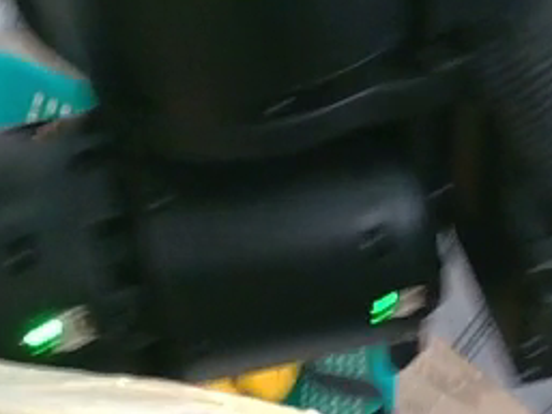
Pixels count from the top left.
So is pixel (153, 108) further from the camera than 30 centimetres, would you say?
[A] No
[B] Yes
A
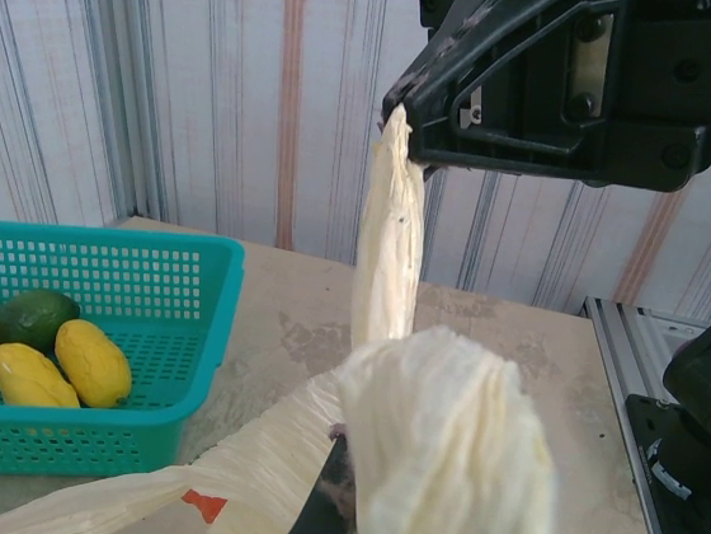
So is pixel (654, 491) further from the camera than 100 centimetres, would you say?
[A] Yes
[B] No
B
